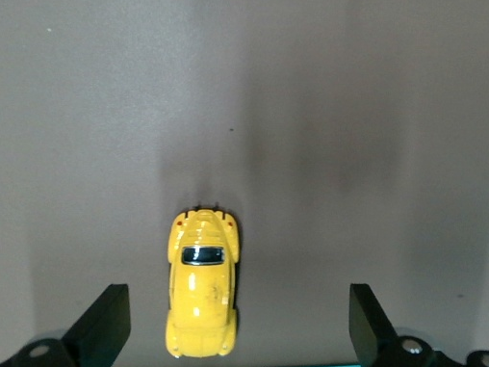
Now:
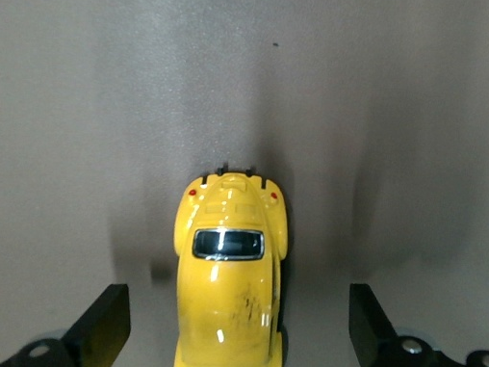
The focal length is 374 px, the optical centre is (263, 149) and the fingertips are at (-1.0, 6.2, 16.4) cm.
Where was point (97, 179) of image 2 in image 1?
[112, 213]
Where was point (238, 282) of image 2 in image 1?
[208, 277]
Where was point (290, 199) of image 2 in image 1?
[240, 224]
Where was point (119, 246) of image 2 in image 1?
[126, 256]
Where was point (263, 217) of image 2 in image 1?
[223, 237]
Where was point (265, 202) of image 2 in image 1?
[224, 228]
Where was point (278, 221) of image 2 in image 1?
[233, 239]
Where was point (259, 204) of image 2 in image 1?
[221, 230]
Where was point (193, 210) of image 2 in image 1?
[179, 234]
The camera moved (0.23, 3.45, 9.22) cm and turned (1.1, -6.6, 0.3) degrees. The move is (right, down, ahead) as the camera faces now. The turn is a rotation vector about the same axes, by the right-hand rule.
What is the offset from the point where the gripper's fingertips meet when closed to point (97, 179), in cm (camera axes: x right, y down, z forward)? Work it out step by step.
Match in image 1: (112, 213)
Lens distortion: small
Corrected for the turn = (112, 213) rotated by (-1.1, 6.6, -0.3) degrees = (160, 218)
Shift in x = 160 − 97 = 63 px
Pixels from centre = 160 − 263 = -103 px
Depth = (focal length × move right − pixels from centre × move ahead) / shift = (374 × 0.23 − (-103) × 9.22) / 63 = (86.02 − (-949.66)) / 63 = 1035.68 / 63 = 16.4 cm
Right of the camera = (x − centre x) × depth / focal length = (97 − 263) × 16.4 / 374 = -7.3 cm
Down from the camera = (y − centre y) × depth / focal length = (179 − 149) × 16.4 / 374 = 1.3 cm
Offset = (right, down, depth) − fingertips = (-7.3, 1.3, 16.4) − (-1.0, 6.2, 16.4) = (-6.3, -4.9, 0.0) cm
Between the fingers? no
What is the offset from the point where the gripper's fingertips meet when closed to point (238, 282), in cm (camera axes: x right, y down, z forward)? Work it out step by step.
Match in image 1: (208, 277)
Lens distortion: small, but the point shifts too little to triangulate reliably
Depth ≈ 13.3 cm
Right of the camera = (x − centre x) × depth / focal length = (238 − 263) × 13.3 / 374 = -0.9 cm
Down from the camera = (y − centre y) × depth / focal length = (282 − 149) × 13.3 / 374 = 4.7 cm
Offset = (right, down, depth) − fingertips = (-0.9, 4.7, 13.3) − (-1.0, 6.2, 16.4) = (0.1, -1.5, -3.1) cm
Between the fingers? maybe
